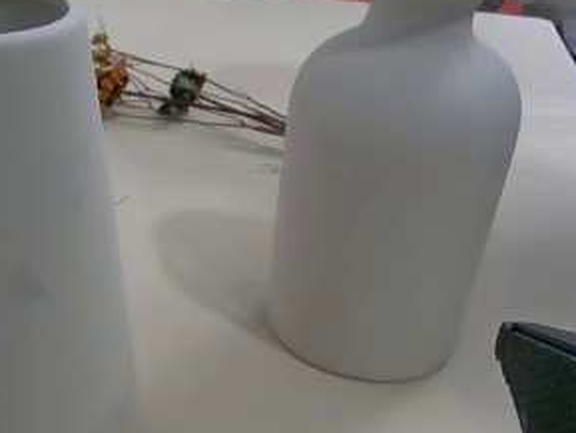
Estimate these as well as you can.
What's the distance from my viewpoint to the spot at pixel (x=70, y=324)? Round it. The spot at pixel (x=70, y=324) sits about 0.21 m away.
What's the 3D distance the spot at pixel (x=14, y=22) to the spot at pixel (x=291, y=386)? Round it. Somewhere around 0.16 m.
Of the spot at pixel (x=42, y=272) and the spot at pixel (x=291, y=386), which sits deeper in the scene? That's the spot at pixel (x=291, y=386).
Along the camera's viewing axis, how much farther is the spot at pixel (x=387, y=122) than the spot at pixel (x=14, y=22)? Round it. Looks like 0.05 m.
